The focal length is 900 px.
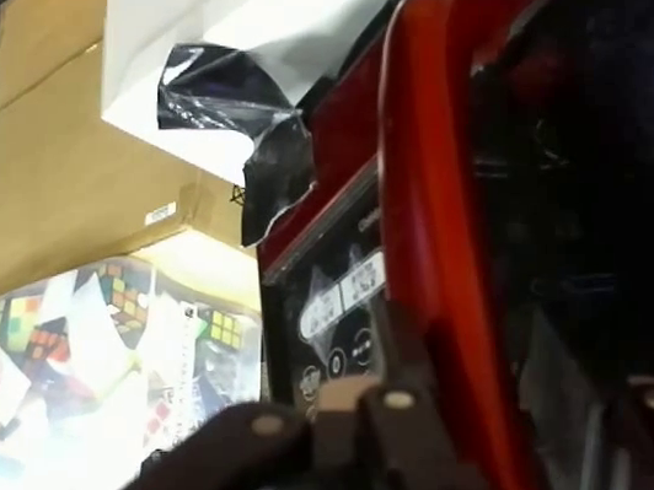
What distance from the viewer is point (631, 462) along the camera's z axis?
4.88 inches

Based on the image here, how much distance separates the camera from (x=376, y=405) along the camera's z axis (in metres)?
0.124

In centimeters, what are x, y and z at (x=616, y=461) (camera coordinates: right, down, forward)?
(4.3, 3.2, 13.3)

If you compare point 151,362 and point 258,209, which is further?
point 151,362

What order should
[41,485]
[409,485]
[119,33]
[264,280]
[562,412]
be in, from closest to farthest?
[409,485] < [562,412] < [264,280] < [119,33] < [41,485]

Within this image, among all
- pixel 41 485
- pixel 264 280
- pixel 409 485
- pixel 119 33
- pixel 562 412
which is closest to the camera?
pixel 409 485

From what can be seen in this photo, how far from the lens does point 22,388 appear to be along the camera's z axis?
3.106ft

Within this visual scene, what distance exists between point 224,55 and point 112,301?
2.151ft

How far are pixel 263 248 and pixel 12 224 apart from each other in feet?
3.007

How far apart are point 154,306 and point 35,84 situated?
491mm

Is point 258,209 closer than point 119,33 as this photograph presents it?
Yes

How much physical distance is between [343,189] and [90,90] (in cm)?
95.3

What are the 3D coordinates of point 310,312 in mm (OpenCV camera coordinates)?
(-5, 22, 292)

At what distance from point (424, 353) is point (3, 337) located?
943mm

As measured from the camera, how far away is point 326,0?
0.309 meters

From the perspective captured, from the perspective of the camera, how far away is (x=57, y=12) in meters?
1.329

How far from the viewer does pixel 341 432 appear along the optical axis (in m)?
0.127

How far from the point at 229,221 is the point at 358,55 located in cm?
67.6

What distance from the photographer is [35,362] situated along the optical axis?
0.954 metres

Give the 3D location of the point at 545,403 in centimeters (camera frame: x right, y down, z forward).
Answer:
(4.2, 3.1, 17.5)

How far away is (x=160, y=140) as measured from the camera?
14.43 inches

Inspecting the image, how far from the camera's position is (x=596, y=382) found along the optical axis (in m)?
0.143

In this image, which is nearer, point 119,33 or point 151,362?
point 119,33
